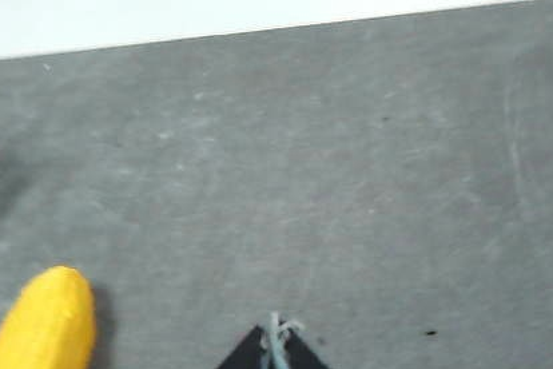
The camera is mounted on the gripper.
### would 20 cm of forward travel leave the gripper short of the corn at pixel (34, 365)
nope

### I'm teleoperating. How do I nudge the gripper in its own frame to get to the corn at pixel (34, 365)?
left by 10.4 cm / down by 7.8 cm / forward by 10.4 cm

